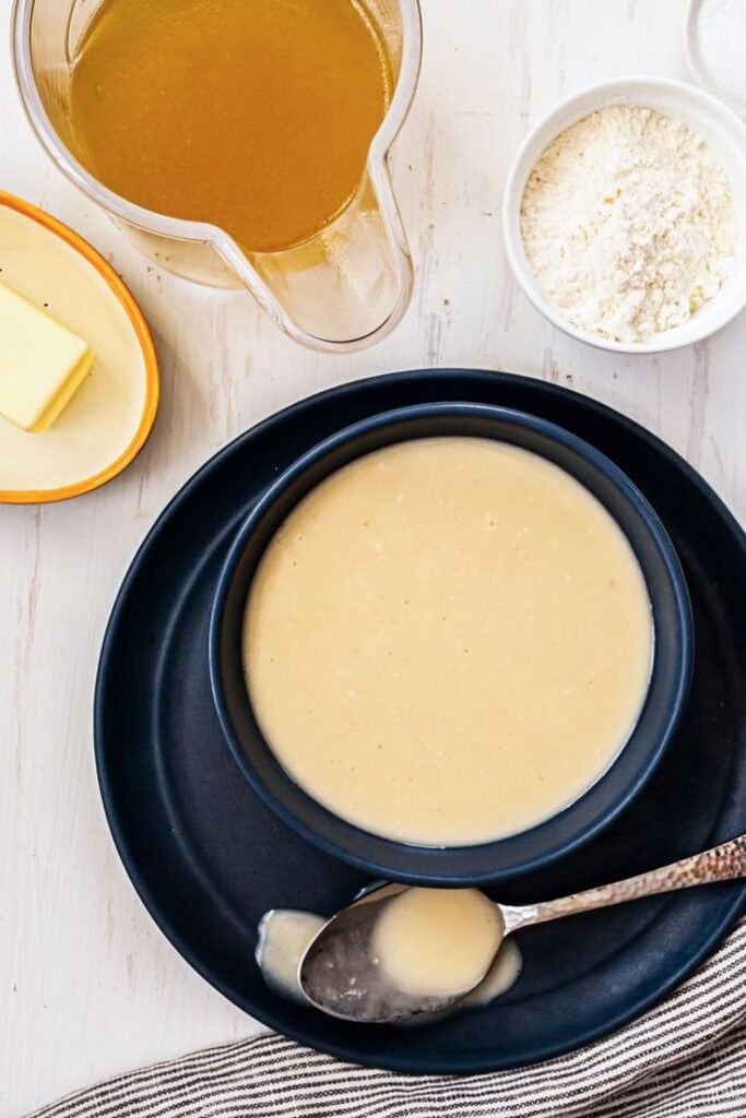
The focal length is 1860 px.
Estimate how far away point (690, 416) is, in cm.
64.3
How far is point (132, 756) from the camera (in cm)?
62.8
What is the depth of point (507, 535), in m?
0.595
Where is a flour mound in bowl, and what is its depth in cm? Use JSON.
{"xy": [628, 224], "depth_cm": 61.1}
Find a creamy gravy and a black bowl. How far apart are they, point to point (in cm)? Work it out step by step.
Creamy gravy: pixel (449, 640), depth: about 59.6 cm
Black bowl: pixel (589, 801), depth: about 59.1 cm
Offset in the image plane: about 6.8 cm
Depth offset = 59.6 - 59.1 = 0.5 cm
Total distance = sqrt(offset in the image plane^2 + depth offset^2) = sqrt(6.8^2 + 0.5^2) = 6.8 cm
